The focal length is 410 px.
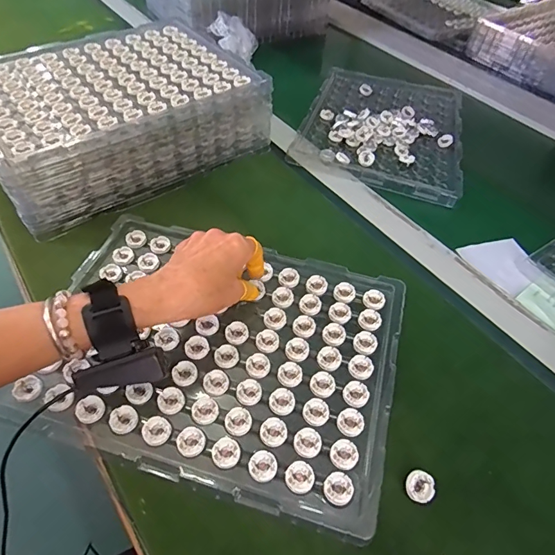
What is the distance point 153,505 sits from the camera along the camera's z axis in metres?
0.327

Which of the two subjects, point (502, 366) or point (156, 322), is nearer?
point (156, 322)

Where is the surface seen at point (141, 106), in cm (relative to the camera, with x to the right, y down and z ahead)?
(-16.6, -20.8, 50.6)

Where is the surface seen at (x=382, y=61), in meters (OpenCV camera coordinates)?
(0.359, -0.737, 1.419)

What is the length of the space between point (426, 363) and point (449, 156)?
39.6 cm

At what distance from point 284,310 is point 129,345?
6.37 inches

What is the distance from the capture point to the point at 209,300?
349 millimetres

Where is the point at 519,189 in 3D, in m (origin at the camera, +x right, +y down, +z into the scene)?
(0.555, -0.203, 0.951)

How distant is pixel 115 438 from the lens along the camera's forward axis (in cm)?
35.0

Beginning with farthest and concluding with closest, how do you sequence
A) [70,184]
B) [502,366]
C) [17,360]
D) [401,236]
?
[401,236], [70,184], [502,366], [17,360]

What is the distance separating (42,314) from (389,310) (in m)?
0.322

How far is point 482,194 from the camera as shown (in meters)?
1.006

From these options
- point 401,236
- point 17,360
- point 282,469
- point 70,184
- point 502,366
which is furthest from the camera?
point 401,236

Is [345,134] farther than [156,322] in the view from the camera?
Yes

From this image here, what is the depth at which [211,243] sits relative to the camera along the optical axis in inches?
14.90

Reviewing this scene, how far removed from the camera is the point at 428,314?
44.8cm

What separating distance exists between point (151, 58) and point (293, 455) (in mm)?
553

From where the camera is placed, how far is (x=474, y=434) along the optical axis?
0.372 metres

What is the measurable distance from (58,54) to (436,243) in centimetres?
56.8

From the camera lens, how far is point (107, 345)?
0.335 m

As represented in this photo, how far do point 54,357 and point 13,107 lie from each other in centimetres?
34.2

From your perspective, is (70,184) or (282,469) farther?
(70,184)

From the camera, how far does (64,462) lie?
968 millimetres
